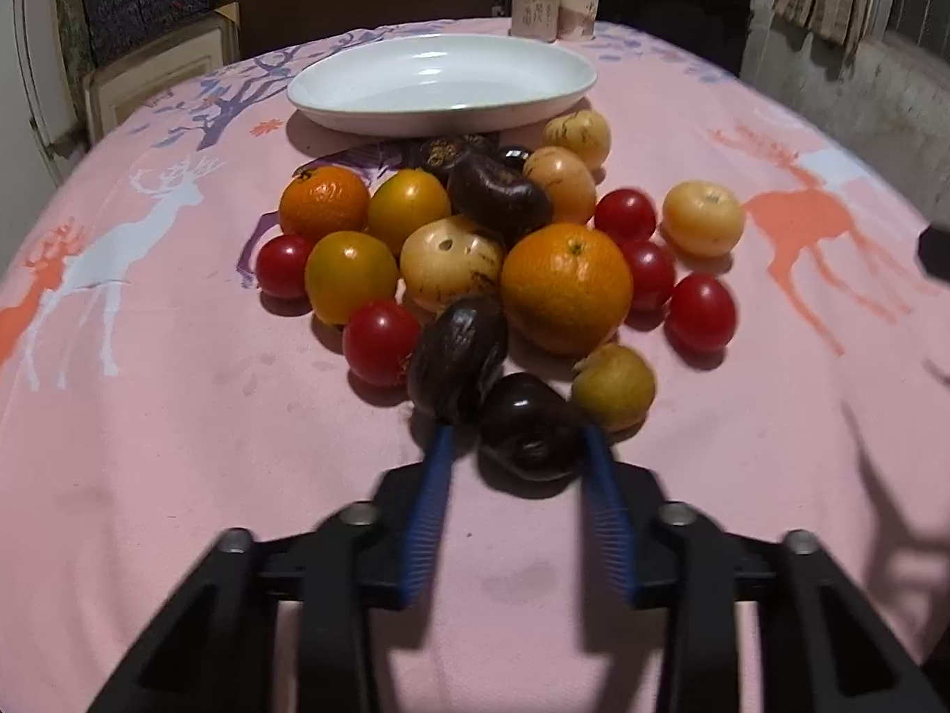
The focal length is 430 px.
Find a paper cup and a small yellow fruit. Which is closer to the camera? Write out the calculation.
Paper cup: at (578, 2), depth ≈ 46.9 cm
Small yellow fruit: at (613, 384), depth ≈ 12.8 cm
Compare the depths: 12.8 < 46.9
Closer: small yellow fruit
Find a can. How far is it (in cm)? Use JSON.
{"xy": [536, 2], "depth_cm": 44.8}
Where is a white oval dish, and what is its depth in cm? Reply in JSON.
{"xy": [409, 87], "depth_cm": 33.0}
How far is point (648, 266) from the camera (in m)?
0.161
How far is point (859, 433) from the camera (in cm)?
13.5
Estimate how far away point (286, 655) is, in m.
0.081
